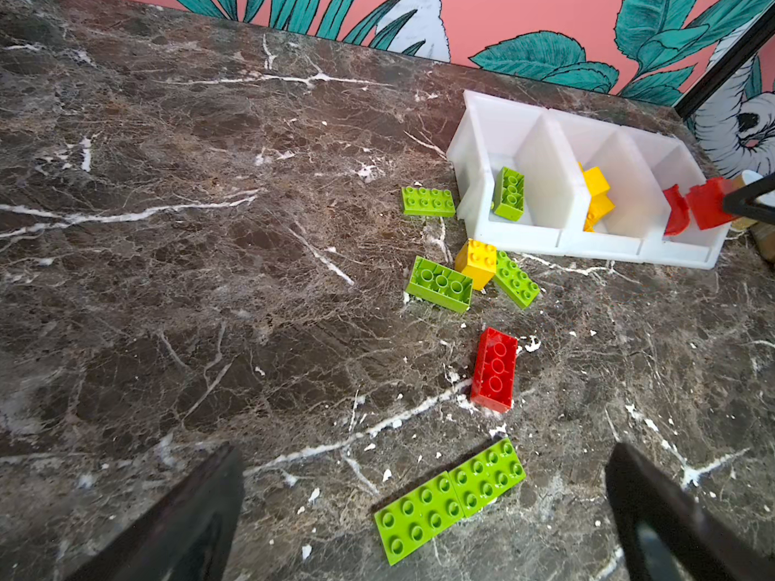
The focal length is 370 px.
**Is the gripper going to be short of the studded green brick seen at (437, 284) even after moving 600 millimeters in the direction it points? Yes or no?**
No

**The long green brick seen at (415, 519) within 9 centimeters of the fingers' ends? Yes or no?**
No

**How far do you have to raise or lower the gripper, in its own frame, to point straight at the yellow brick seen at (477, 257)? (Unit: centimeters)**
Down by 8.7 centimeters

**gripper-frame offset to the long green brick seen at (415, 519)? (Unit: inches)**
Left by 0.1 inches / down by 7.9 inches / forward by 4.0 inches

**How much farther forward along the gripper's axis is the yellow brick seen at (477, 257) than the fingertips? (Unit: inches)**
10.8 inches

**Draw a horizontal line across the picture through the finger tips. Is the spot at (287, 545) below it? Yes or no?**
Yes

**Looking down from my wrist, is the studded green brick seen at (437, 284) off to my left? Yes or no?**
No

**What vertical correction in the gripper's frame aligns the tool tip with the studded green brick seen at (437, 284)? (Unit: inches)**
Down by 4.2 inches

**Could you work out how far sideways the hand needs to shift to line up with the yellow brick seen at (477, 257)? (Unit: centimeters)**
Right by 6.1 centimeters

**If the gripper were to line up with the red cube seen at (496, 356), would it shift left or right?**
Right

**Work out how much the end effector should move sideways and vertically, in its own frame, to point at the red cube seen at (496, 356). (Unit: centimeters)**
Right by 7.4 centimeters / down by 15.2 centimeters

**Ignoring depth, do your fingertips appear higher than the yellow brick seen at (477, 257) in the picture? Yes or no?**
No

